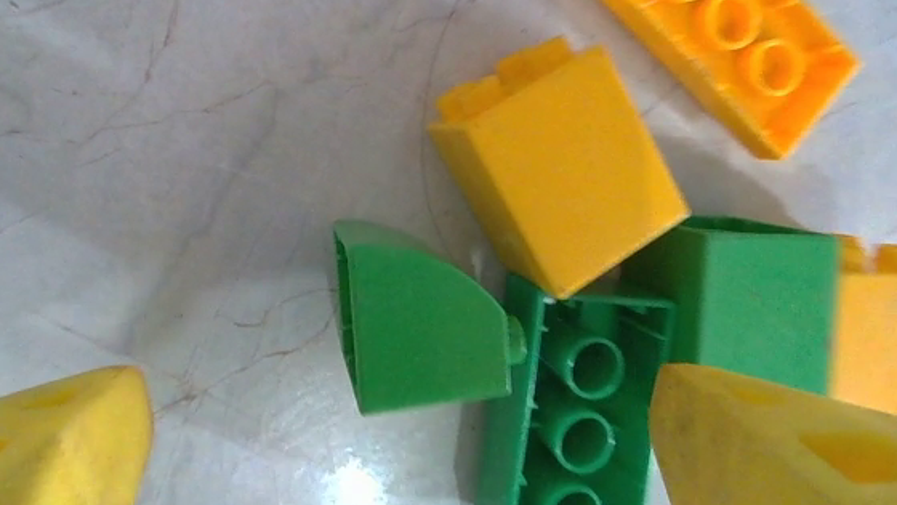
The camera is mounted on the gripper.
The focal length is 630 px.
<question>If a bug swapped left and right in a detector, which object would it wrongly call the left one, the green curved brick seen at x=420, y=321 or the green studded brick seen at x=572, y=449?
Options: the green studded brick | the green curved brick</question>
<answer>the green studded brick</answer>
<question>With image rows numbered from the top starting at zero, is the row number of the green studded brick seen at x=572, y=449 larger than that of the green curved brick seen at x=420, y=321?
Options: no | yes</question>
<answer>yes</answer>
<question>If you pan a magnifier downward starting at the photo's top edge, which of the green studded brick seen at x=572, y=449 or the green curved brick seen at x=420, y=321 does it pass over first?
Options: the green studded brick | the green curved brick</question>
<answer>the green curved brick</answer>
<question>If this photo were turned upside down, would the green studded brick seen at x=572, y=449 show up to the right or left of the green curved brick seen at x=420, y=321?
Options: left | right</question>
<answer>left</answer>
